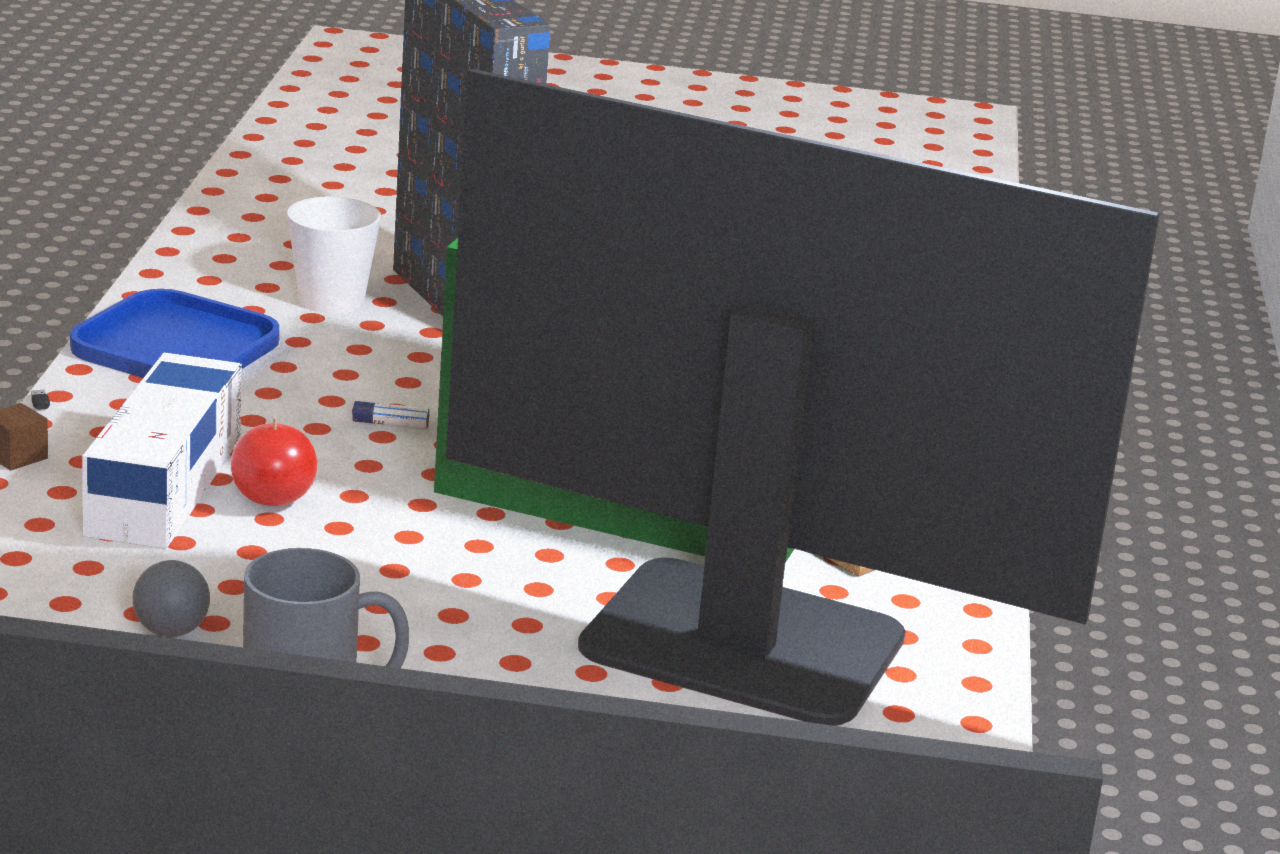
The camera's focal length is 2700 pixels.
depth reading for the tray at (172, 330):
2.48 metres.
distance between the plug at (40, 399) and the surface at (280, 574):
0.51 metres.
the box at (161, 450) distance to camera:
2.11 metres.
the cube at (22, 436) depth (from camera):
2.21 metres.
the surface at (656, 139) range from camera:
1.92 metres.
deeper of the plug at (40, 399) and the surface at (114, 40):
The surface at (114, 40).
